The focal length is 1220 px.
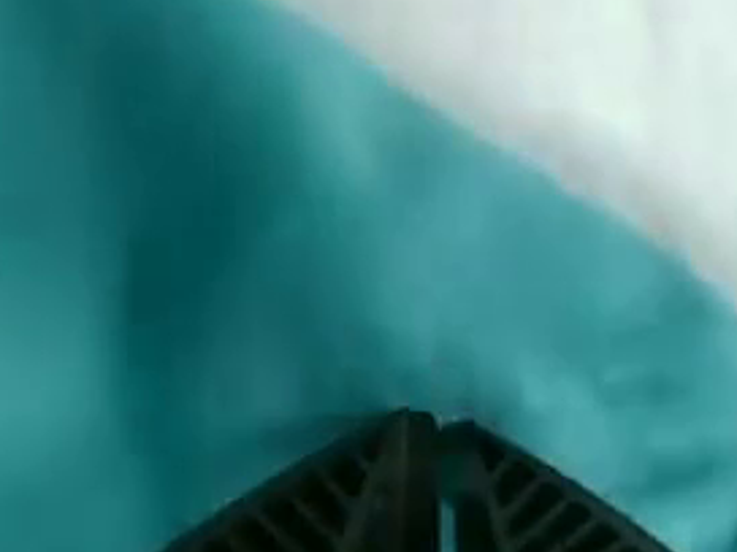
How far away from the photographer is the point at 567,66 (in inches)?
5.92

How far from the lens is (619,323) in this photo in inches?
5.51

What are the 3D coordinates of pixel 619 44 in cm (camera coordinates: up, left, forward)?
(2.9, -3.1, 15.0)

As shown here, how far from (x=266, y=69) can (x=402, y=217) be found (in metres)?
0.022

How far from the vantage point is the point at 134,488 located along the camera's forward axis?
0.144m

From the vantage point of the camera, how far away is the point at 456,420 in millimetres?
138

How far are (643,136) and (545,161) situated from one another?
0.013m

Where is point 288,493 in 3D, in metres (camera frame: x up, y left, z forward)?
(-0.021, 0.008, 0.117)

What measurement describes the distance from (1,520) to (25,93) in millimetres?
48

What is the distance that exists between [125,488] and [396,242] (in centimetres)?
4.2

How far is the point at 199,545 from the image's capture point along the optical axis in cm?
11.0

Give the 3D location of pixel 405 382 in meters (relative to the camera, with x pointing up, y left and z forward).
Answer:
(-0.012, -0.004, 0.138)

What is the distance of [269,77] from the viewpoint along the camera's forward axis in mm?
135

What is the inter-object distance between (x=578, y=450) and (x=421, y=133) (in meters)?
0.041

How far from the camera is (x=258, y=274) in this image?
138 millimetres

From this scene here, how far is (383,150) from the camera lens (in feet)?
0.453

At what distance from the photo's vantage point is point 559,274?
0.139 meters

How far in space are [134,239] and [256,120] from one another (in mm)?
20
